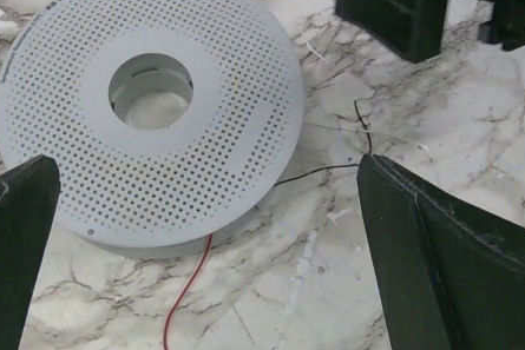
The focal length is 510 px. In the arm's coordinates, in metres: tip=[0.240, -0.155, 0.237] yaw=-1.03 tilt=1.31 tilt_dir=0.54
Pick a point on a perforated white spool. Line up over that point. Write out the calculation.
Perforated white spool: pixel (163, 184)
Going straight down, the gripper lands at: (214, 269)
Error right in the image ≈ -0.031 m
Error up in the image ≈ 0.041 m
Image right, in the arm's axes = (cos(yaw), sin(yaw)) = (cos(-1.03), sin(-1.03)) = (0.515, -0.857)
Image up, in the arm's axes = (-sin(yaw), cos(yaw)) = (0.857, 0.515)
Move = error right · image right + error up · image up = -0.031 · (0.515, -0.857) + 0.041 · (0.857, 0.515) = (0.019, 0.048) m
Target = tip + move = (0.240, -0.155) + (0.019, 0.048) = (0.259, -0.107) m
Distance to move = √(0.019² + 0.048²) = 0.052 m
Lined up already (within 0.02 m)? 0.052 ≥ 0.02, so no
